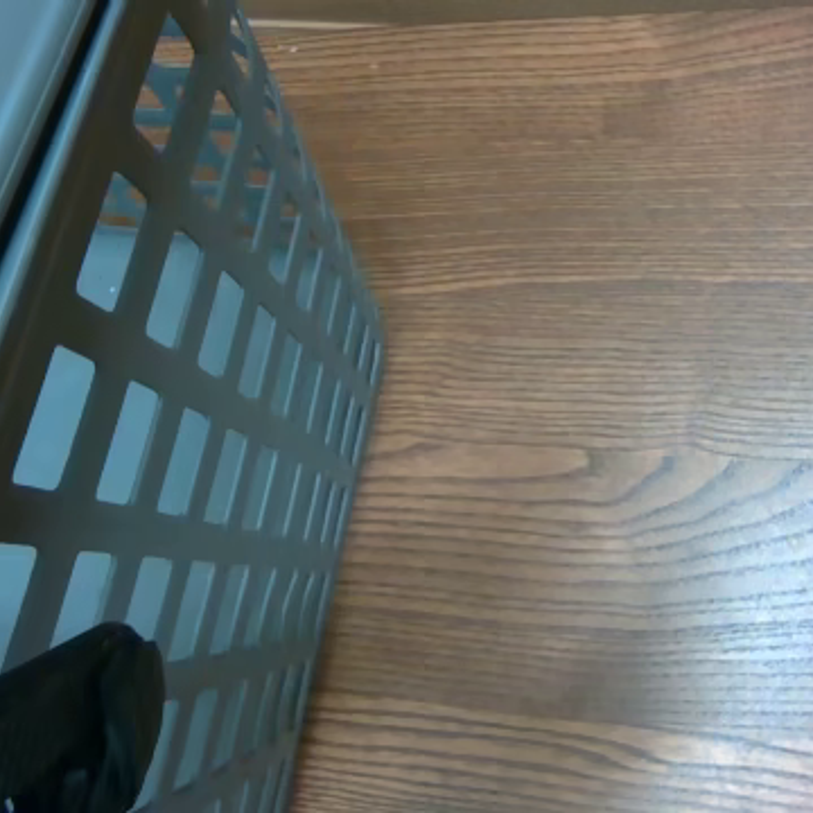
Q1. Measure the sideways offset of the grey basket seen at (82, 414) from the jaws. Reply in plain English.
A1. The TCP must translate sideways to align with the grey basket seen at (82, 414), by 0.077 metres to the left.

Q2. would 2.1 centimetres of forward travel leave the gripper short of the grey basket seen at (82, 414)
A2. yes

